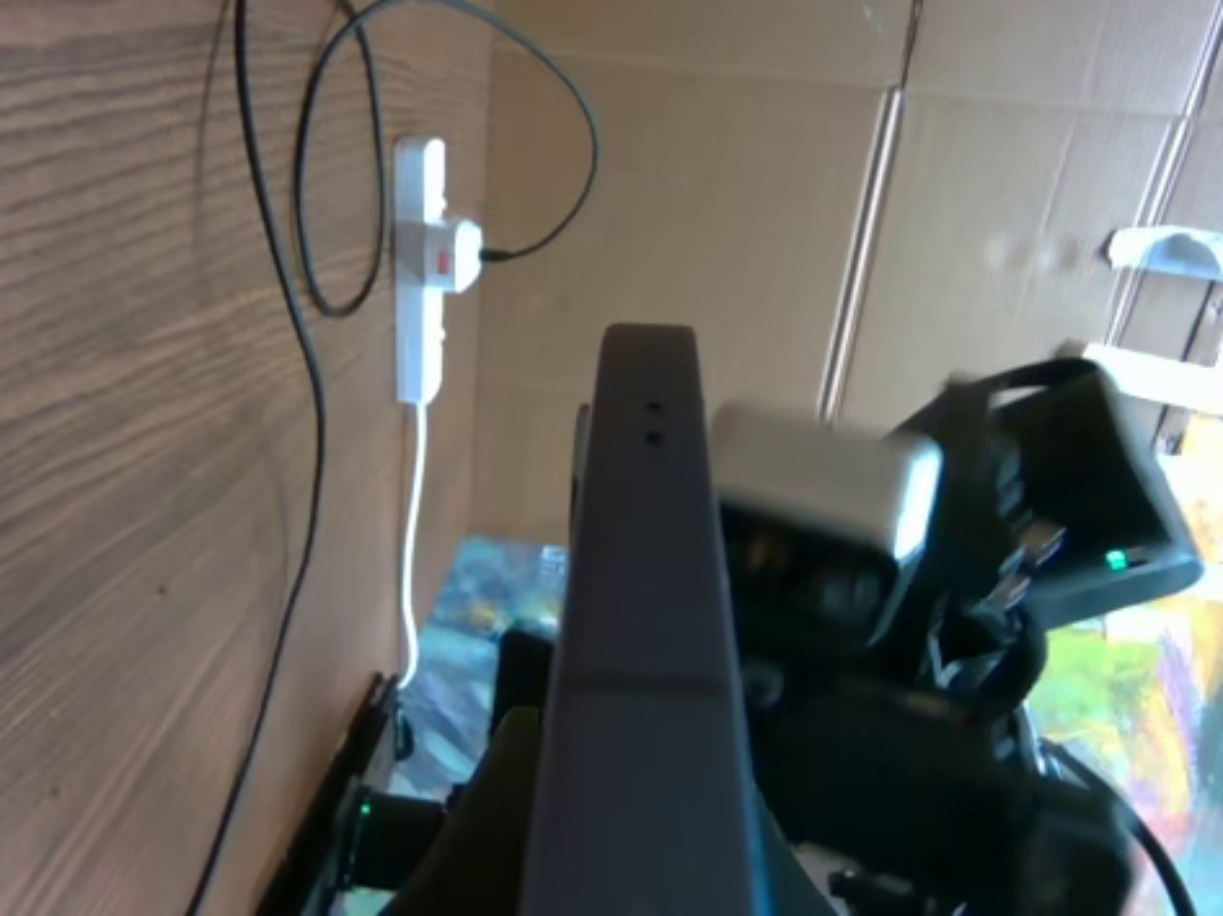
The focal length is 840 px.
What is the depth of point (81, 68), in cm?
26.8
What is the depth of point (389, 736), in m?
0.706
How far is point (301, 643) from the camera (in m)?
0.534
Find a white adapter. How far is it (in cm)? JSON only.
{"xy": [435, 241], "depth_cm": 62.6}
